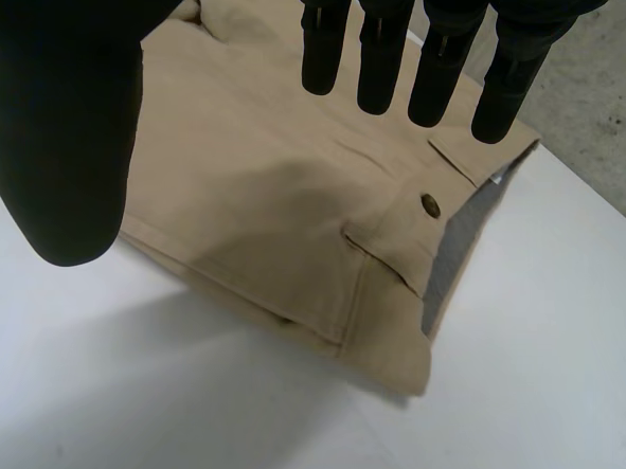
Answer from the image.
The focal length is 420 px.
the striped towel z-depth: Not visible.
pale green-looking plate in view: No.
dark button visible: Yes.
